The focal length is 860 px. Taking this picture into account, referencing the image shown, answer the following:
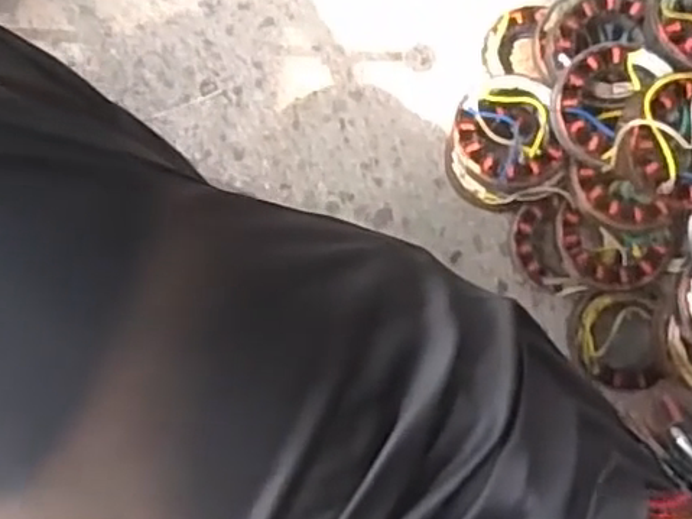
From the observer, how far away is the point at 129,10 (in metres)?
0.774

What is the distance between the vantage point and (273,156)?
2.502 feet

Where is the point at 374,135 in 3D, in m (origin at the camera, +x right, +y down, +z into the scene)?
(0.025, -0.113, 0.760)

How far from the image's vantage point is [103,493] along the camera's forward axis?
0.311 m

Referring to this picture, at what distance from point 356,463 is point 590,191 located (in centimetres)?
38.0

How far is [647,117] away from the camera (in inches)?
21.85

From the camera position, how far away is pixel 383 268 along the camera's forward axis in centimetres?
39.1

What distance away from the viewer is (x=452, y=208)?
0.754 m

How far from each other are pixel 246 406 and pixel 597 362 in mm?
454

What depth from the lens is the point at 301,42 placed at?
30.12 inches

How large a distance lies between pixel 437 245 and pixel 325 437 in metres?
0.450

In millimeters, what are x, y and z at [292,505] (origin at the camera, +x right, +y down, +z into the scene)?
(-19, 85, 314)

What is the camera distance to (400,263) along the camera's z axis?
403 mm

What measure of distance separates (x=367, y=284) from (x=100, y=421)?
0.127m

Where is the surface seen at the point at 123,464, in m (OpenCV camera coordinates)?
(-0.078, 0.070, 0.304)

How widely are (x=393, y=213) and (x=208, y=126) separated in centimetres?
18.5

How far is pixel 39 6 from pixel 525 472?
65.4 centimetres

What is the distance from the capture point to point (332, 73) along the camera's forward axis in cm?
76.3
